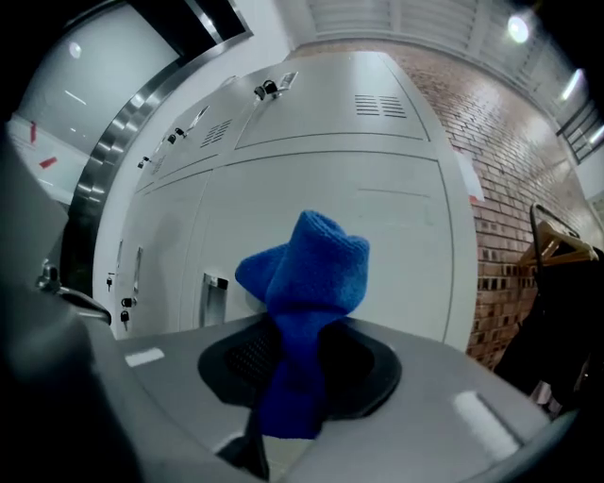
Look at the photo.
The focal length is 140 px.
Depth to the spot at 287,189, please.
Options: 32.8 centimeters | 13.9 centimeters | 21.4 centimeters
13.9 centimeters
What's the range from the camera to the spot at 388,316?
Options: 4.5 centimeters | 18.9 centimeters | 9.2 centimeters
9.2 centimeters
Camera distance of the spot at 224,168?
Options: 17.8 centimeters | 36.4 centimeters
17.8 centimeters
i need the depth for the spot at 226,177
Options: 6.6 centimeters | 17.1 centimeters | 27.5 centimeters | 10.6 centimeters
17.1 centimeters
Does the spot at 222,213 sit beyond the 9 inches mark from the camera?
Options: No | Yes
No
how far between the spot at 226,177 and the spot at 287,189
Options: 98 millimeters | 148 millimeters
98 millimeters
